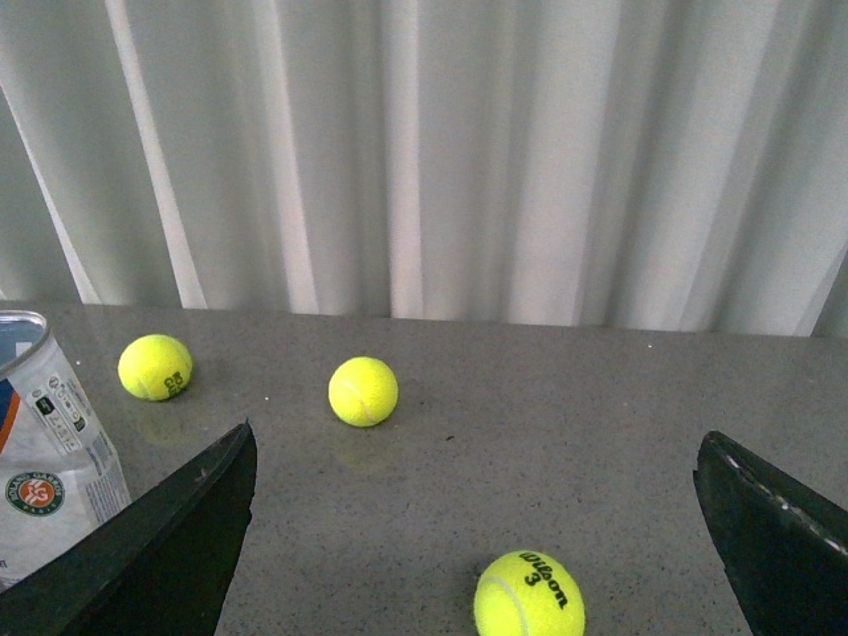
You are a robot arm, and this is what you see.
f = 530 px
(1) Sideways and up-down adjustment to point the claw at the can? A rough figure will do. Reply in plain English.
Solution: 202 mm to the left and 143 mm down, then it's aligned.
